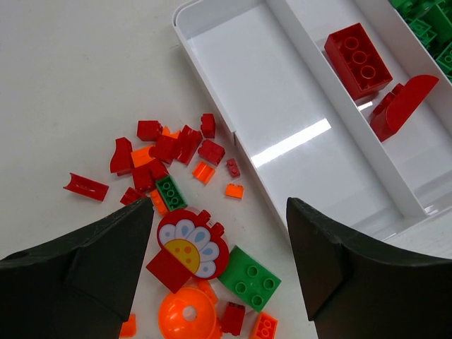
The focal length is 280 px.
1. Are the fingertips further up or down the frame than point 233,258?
up
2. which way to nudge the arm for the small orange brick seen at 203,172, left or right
left
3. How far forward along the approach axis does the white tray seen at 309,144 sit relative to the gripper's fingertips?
about 10 centimeters
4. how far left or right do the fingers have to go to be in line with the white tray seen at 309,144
right: 8 centimeters
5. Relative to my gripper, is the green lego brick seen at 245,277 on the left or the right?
right
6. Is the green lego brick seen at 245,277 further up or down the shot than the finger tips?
down
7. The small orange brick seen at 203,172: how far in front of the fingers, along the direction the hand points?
about 8 centimeters
